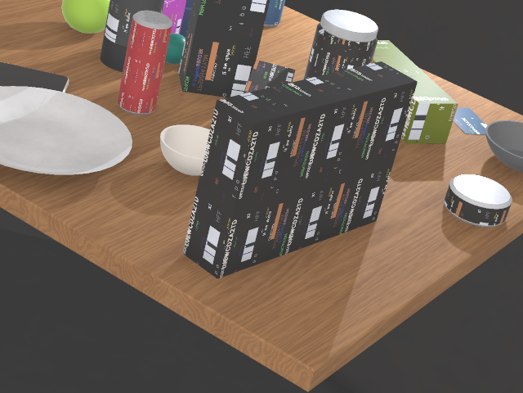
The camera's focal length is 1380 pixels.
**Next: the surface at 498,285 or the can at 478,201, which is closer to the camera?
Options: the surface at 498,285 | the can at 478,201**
the can at 478,201

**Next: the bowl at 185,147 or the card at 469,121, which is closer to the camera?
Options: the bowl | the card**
the bowl

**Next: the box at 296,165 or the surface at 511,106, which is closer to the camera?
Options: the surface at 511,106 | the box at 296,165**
the box at 296,165

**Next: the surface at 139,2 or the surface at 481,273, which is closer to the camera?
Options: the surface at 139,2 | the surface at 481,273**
the surface at 139,2

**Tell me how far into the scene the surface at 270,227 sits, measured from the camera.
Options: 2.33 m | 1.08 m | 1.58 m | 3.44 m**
1.58 m

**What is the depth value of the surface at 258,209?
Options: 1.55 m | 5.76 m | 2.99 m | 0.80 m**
1.55 m

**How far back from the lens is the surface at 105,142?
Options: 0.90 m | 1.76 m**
1.76 m

